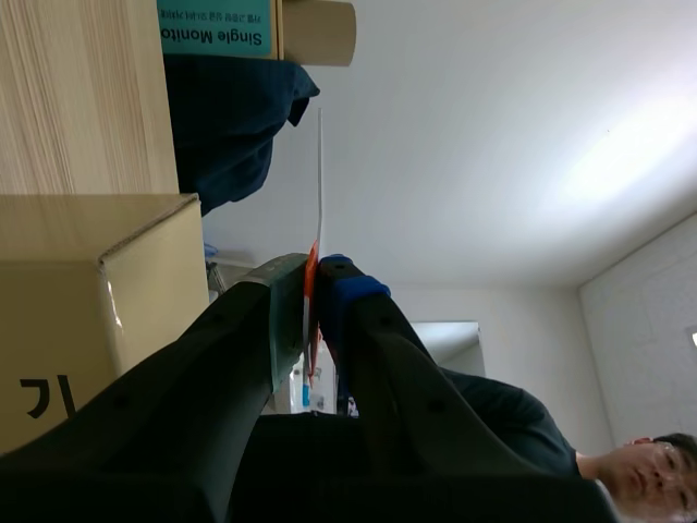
Q: What distance is point column 16, row 272 from the camera at?
A: 12 cm
Q: Report the depth value at point column 588, row 215.
A: 173 cm
Q: Which of point column 600, row 72 or point column 545, row 344 is the shorter distance from the camera?
A: Point column 600, row 72
